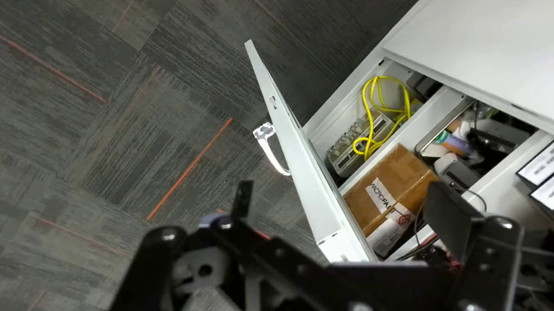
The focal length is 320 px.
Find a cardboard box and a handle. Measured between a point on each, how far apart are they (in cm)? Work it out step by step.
Cardboard box: at (385, 198), depth ~ 91.9 cm
Handle: at (264, 132), depth ~ 50.5 cm
Difference across the image ~ 36.8 cm
Depth difference = 91.9 - 50.5 = 41.4 cm
Total distance = sqrt(difference across the image**2 + depth difference**2) = sqrt(36.8**2 + 41.4**2) = 55.4 cm
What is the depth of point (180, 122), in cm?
124.9
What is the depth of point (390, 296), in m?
0.083
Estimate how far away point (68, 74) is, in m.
1.101
